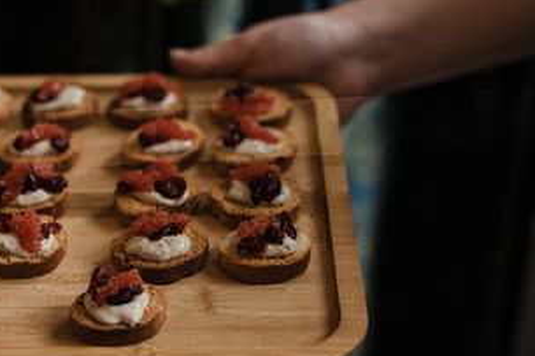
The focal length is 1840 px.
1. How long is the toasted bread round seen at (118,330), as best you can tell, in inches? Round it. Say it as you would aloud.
two inches
